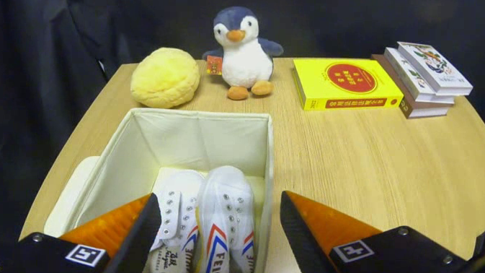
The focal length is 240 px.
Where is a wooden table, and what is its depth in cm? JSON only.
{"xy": [383, 172], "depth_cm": 34.6}
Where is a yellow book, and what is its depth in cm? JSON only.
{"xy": [344, 83], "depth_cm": 51.8}
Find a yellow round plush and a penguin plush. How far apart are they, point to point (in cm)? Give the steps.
Yellow round plush: at (165, 78), depth ~ 50.1 cm
Penguin plush: at (241, 53), depth ~ 52.0 cm
Difference across the image ~ 18.0 cm
Depth difference = 52.0 - 50.1 = 1.9 cm
Straight-line distance = sqrt(difference across the image**2 + depth difference**2) = sqrt(18.0**2 + 1.9**2) = 18.1 cm
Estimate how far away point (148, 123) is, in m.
0.329
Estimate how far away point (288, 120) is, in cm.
49.2
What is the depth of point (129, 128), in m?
0.311
